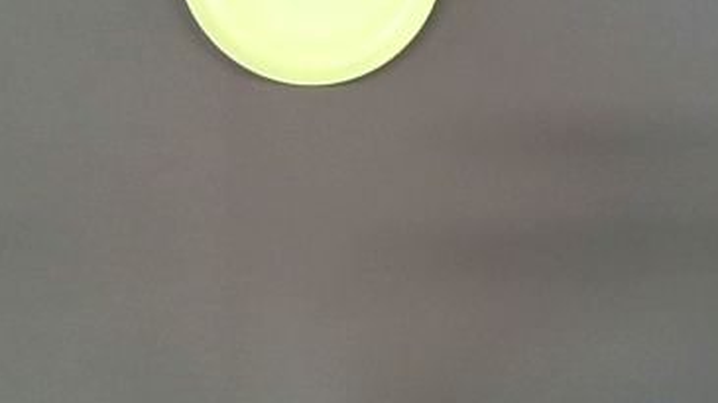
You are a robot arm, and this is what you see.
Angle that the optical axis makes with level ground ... 70°
